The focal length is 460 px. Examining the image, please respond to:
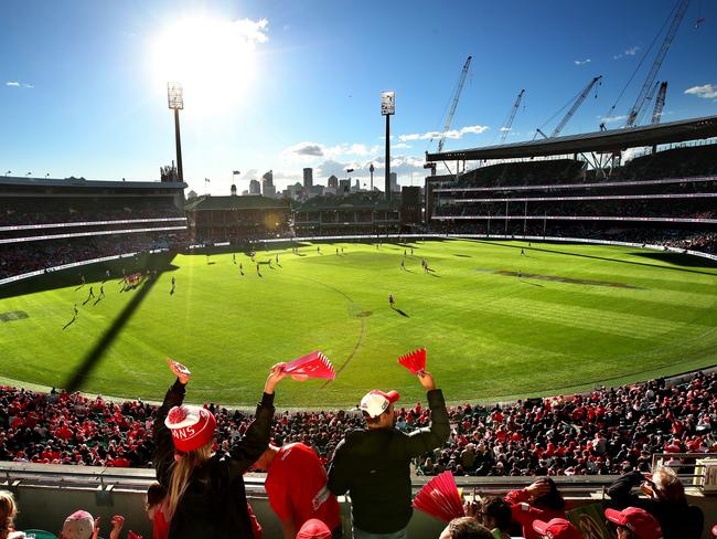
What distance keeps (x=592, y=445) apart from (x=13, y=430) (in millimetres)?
16287

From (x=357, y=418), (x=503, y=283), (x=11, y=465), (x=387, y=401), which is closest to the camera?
(x=387, y=401)

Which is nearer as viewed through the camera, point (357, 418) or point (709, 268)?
point (357, 418)

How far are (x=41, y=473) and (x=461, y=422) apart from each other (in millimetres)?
12401

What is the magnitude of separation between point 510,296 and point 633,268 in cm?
1984

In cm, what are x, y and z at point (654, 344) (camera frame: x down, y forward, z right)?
(394, 2419, 1569)

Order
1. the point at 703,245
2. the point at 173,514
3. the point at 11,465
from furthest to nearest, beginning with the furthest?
the point at 703,245
the point at 11,465
the point at 173,514

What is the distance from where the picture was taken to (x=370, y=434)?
12.5 feet

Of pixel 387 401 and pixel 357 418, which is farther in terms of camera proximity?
pixel 357 418

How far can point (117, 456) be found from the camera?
11.6 m

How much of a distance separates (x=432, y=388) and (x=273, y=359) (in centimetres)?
2027

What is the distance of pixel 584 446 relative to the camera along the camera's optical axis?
12.2 metres

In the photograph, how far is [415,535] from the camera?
16.0 ft

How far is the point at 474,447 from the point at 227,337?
61.7ft

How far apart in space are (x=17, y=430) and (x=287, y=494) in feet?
45.0

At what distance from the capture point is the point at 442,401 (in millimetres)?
4062

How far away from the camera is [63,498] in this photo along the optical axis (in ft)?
17.5

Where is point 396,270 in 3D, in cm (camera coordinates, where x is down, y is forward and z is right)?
(6, 5019, 418)

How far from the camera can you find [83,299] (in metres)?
38.7

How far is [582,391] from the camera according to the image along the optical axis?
19.0m

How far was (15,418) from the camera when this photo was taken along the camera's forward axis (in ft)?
47.0

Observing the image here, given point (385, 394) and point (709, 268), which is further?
point (709, 268)

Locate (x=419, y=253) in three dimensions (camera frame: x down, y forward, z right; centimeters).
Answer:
(-229, 6538, 876)
